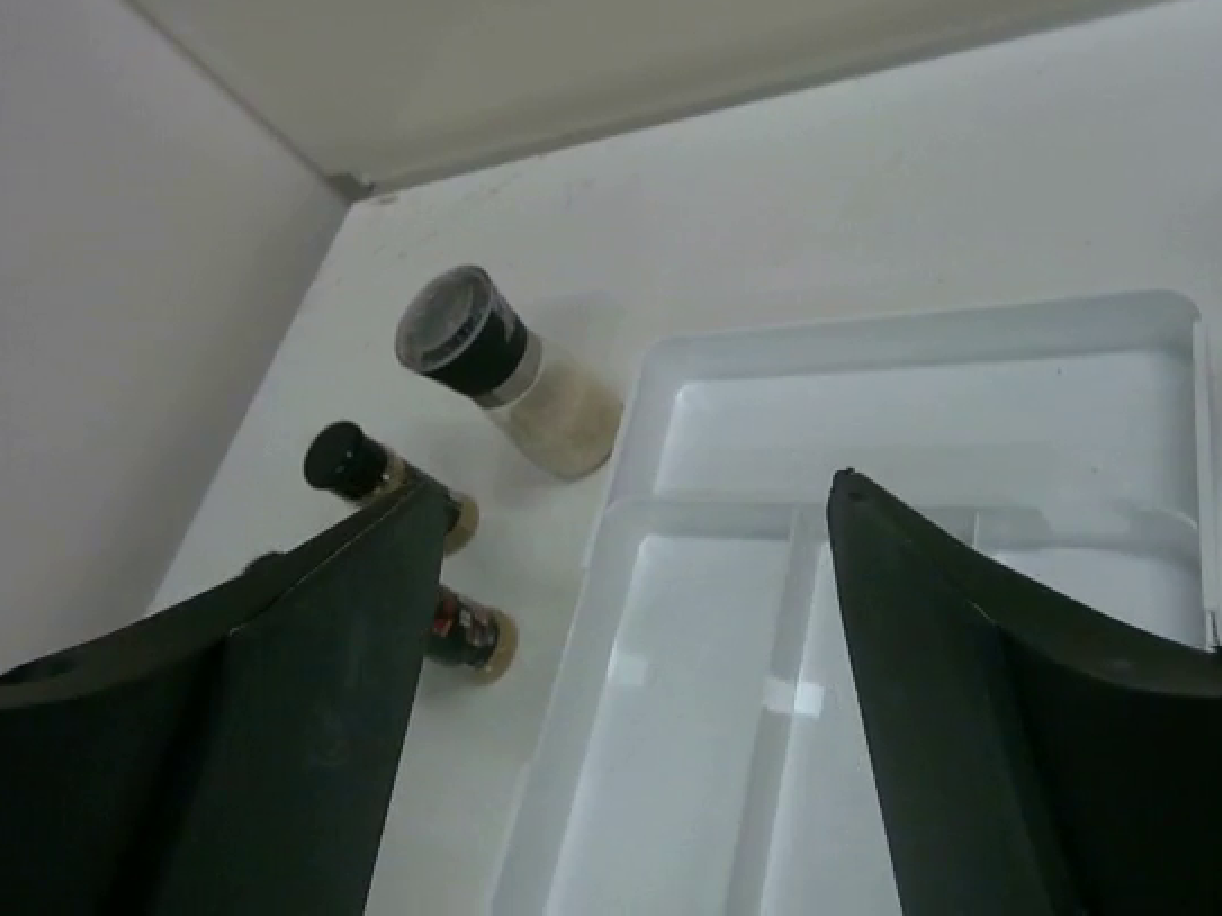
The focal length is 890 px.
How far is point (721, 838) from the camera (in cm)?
37.3
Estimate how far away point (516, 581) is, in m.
0.508
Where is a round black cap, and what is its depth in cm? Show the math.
Pixel: (347, 464)
Opposite edges: (310, 447), (383, 472)
Apparent size = √((383 - 310)² + (472 - 447)²) = 77 px
True size ≈ 4.3 cm
Distance = focal length × true size / apparent size = 890 × 4.3 / 77 = 49.7 cm
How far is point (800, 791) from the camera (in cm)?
36.6
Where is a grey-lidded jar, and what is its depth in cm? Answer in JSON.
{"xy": [462, 336], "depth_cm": 43.4}
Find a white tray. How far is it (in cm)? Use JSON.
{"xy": [701, 782], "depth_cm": 39.0}
